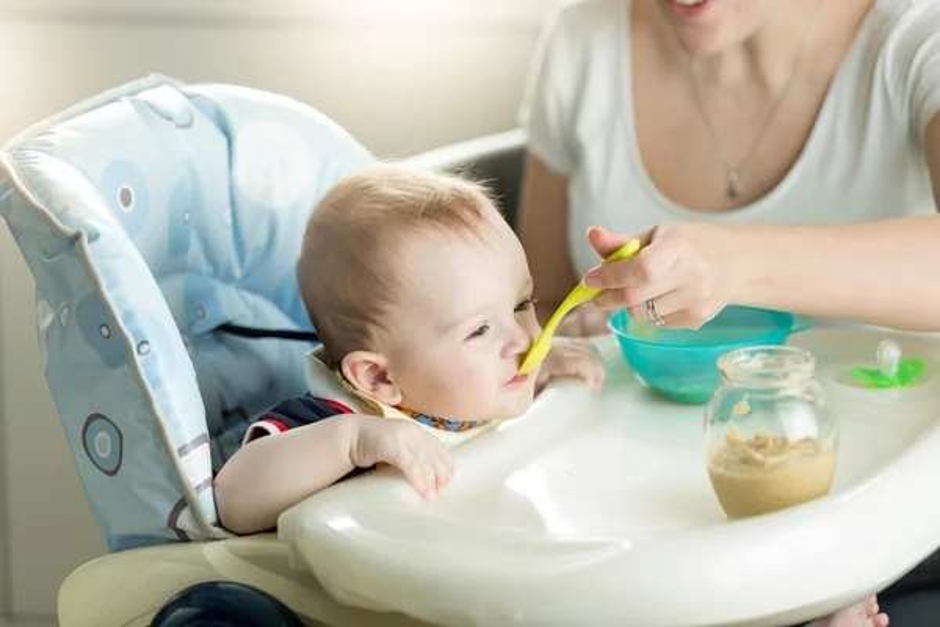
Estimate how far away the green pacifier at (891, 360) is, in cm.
121.9
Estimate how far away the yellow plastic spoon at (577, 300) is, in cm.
114.3
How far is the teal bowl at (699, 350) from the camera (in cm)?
123.6
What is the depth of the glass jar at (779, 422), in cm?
106.5
